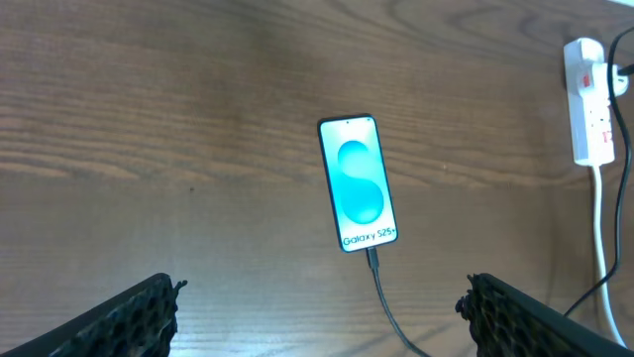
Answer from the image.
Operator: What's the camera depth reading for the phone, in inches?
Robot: 15.4
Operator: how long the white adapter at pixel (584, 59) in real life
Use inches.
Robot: 8.1
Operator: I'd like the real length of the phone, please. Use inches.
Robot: 6.2
